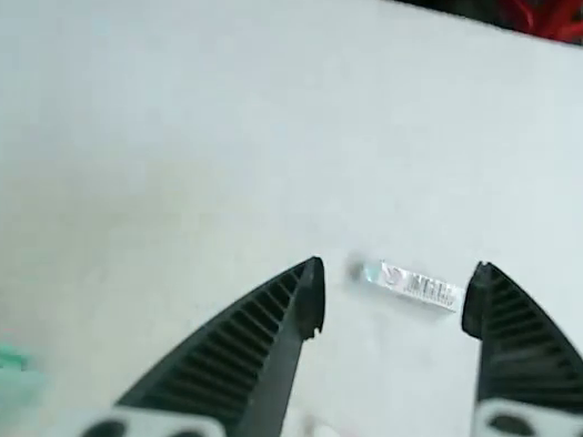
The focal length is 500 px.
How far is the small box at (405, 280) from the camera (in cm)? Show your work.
Real size ≈ 1.5 cm
Edge pixels: (401, 296), (409, 271)
Apparent size = √((409 - 401)² + (296 - 271)²) = 26 px
Depth = focal length × real size / apparent size = 500 × 1.5 / 26 = 28.8 cm
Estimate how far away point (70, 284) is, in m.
0.275
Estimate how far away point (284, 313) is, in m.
0.107
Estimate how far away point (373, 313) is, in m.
0.296
